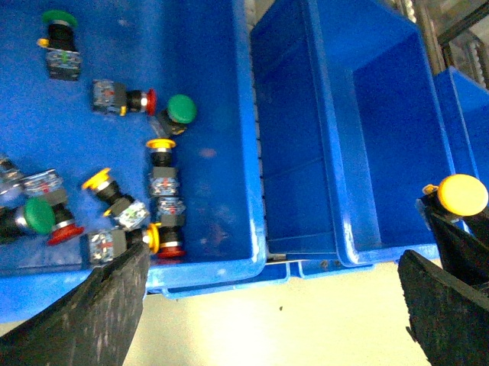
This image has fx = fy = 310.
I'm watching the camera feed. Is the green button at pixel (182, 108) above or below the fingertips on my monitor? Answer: Above
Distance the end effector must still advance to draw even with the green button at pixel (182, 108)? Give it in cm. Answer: 30.7
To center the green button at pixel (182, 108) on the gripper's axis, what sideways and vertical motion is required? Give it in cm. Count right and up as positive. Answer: [-8.7, -3.7]
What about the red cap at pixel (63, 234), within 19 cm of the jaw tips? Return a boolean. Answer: False
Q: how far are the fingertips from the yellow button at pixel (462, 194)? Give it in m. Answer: 0.251
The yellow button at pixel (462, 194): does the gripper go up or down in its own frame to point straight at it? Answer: down
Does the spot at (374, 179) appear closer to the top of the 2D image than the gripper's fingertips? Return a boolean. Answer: True
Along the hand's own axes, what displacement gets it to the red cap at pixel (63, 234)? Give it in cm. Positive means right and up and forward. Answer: [-19.3, -12.7, 16.7]
